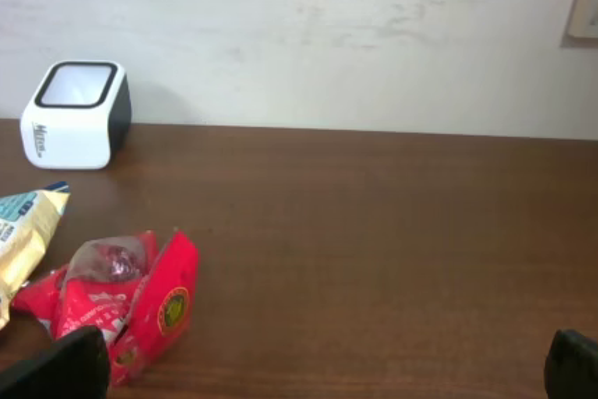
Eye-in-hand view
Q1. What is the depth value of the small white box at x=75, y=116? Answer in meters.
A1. ~0.473 meters

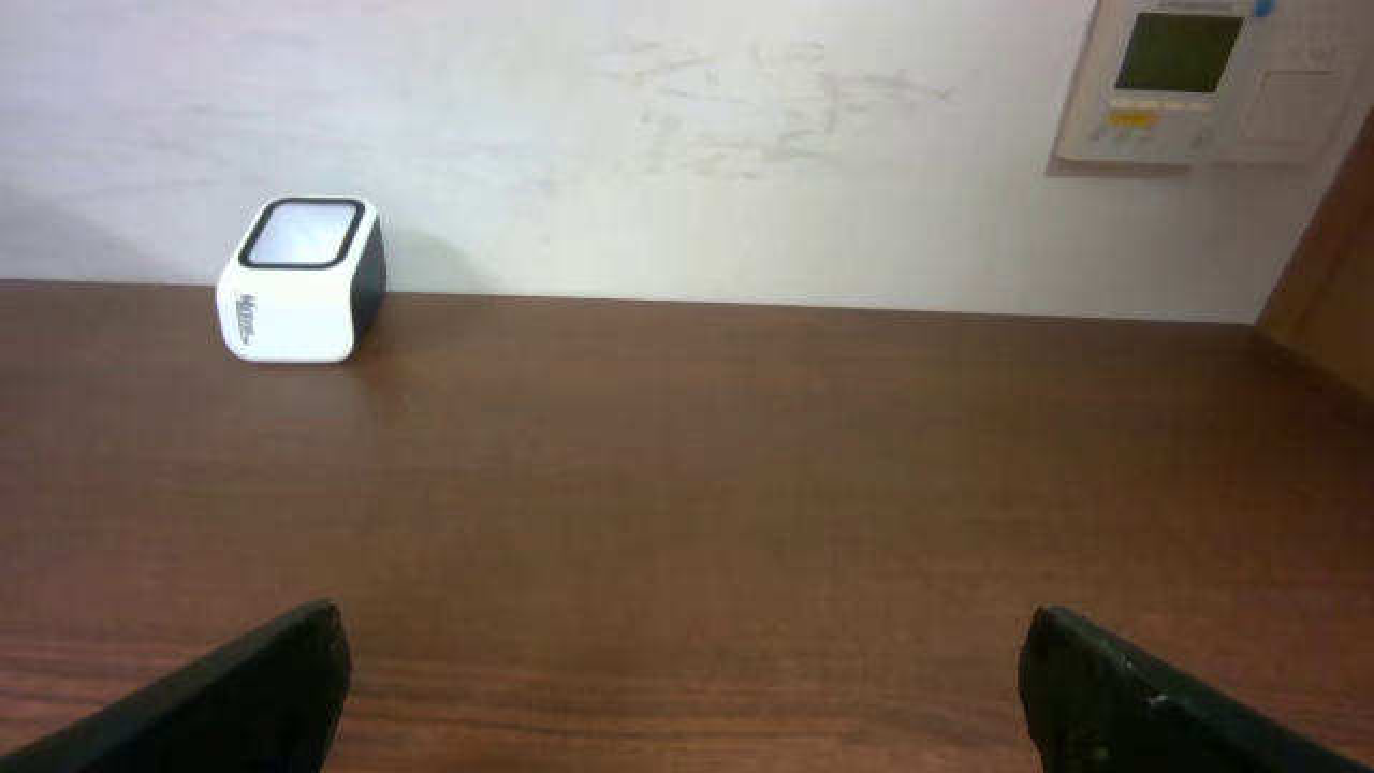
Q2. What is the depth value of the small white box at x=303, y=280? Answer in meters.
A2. ~0.476 meters

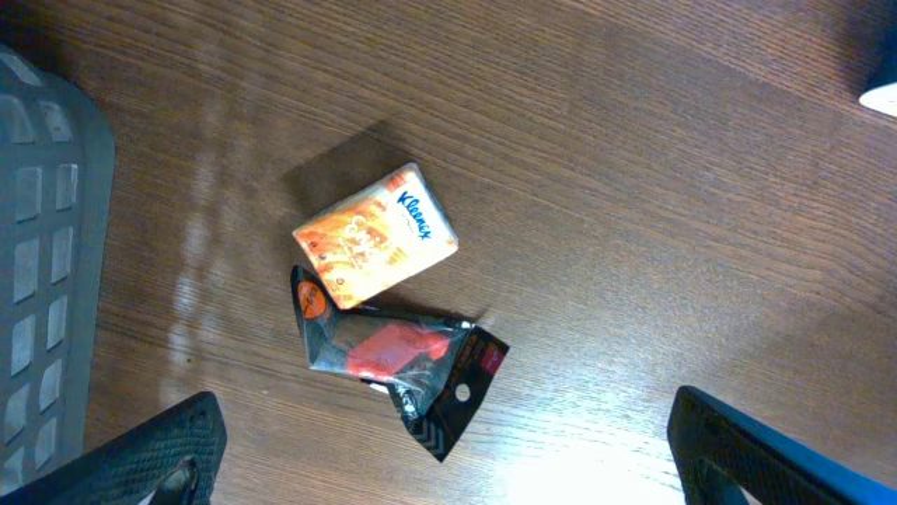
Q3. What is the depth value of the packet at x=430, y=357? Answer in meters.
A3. ~0.270 meters

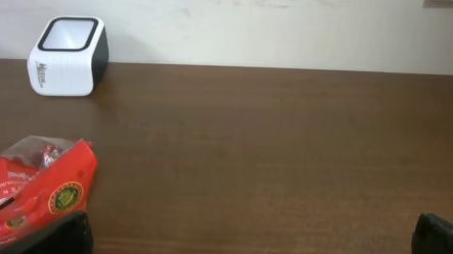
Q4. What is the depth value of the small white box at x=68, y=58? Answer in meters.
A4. ~0.472 meters

